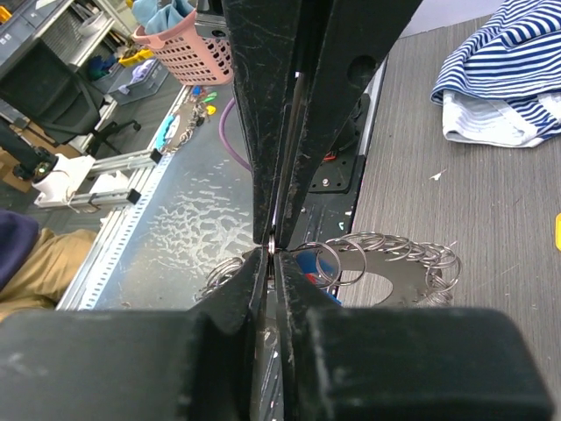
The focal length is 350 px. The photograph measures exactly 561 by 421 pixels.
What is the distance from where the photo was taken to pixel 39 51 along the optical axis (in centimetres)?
252.2

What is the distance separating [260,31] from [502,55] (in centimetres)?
48.8

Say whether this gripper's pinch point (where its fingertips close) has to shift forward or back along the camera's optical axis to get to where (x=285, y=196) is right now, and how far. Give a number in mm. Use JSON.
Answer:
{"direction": "back", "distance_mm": 21}

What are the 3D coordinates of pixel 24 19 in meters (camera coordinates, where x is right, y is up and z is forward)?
(-2.302, 1.780, 3.122)

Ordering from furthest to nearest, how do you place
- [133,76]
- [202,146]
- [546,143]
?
[133,76], [202,146], [546,143]

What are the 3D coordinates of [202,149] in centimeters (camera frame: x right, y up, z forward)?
(-16.1, 14.2, 75.4)

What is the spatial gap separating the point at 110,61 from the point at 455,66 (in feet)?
13.729

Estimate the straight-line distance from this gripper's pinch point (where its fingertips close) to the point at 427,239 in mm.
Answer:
313

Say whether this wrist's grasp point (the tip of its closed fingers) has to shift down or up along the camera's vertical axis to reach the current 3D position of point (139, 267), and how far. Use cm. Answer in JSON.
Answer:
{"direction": "down", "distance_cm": 8.0}

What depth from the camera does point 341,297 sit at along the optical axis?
41.8cm

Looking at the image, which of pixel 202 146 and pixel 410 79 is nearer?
pixel 410 79

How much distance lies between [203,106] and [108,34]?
152.41 inches

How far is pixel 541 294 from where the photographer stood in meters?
0.322

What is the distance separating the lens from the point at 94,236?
946 mm

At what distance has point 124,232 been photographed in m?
0.727

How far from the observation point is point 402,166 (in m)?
0.477

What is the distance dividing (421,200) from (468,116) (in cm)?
12.6

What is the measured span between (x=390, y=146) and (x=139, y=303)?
1.571 feet

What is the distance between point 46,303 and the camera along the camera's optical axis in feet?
3.041

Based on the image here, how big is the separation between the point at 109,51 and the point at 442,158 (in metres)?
4.368

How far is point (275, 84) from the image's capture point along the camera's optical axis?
3.94 inches

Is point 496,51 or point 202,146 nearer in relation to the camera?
point 496,51

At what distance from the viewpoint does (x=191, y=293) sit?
21.22 inches

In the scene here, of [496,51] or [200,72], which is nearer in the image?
[496,51]

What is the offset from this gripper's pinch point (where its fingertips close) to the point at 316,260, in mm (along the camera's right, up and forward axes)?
(21, -3, 8)

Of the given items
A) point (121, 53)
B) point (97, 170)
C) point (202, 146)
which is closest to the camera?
point (202, 146)

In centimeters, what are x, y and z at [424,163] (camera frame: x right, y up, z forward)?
(20.1, 6.8, 46.2)
